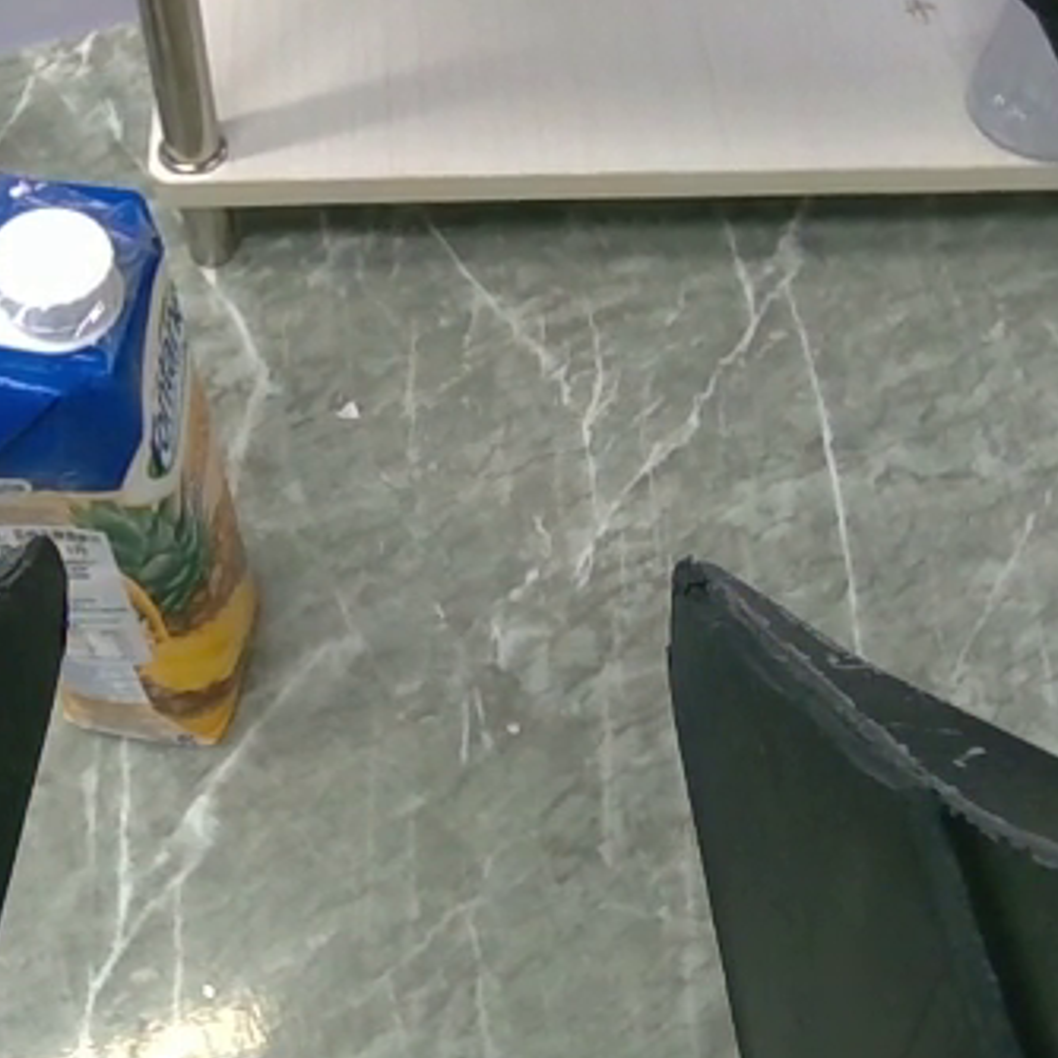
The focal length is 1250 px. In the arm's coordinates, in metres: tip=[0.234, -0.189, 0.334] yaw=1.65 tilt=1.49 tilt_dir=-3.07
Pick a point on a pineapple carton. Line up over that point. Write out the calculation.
Pineapple carton: at (7, 356)
Going straight down, the gripper lands at: (346, 1034)
Offset right in the picture ≈ -0.084 m
Offset up in the picture ≈ 0.105 m
Picture right, in the arm's axes = (cos(yaw), sin(yaw)) = (cos(1.65), sin(1.65)) = (-0.079, 0.997)
Picture up, in the arm's axes = (-sin(yaw), cos(yaw)) = (-0.997, -0.079)
Move = offset right × picture right + offset up × picture up = -0.084 × (-0.079, 0.997) + 0.105 × (-0.997, -0.079) = (-0.098, -0.092) m
New position = tip + move = (0.234, -0.189) + (-0.098, -0.092) = (0.136, -0.281) m
Distance to move = √((-0.098)² + (-0.092)²) = 0.134 m
Lined up already (within 0.02 m)? 0.134 ≥ 0.02, so no
